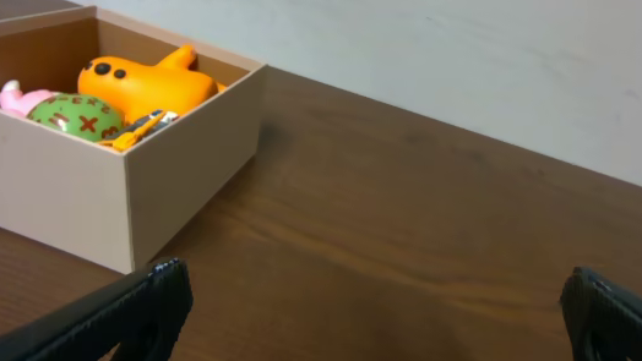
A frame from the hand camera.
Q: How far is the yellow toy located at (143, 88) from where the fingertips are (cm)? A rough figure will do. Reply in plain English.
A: 32 cm in a straight line.
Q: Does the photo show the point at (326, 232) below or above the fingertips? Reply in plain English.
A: The point at (326, 232) appears above the fingertips in the photo.
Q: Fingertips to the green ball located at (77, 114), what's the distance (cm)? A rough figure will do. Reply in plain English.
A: I'd put it at 28 cm.
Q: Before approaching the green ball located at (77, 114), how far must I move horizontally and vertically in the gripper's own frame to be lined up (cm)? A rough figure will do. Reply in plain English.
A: The gripper should go 21 cm left and 2 cm down.
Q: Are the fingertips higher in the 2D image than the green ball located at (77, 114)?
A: No.
